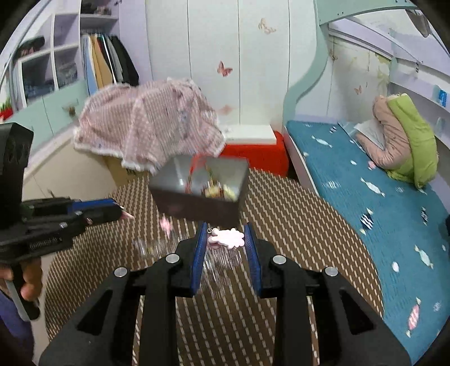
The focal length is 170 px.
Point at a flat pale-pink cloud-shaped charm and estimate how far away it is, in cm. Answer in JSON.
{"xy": [227, 238], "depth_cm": 12.2}
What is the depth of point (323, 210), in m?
0.270
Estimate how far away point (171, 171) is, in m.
0.309
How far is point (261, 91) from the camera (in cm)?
125.2
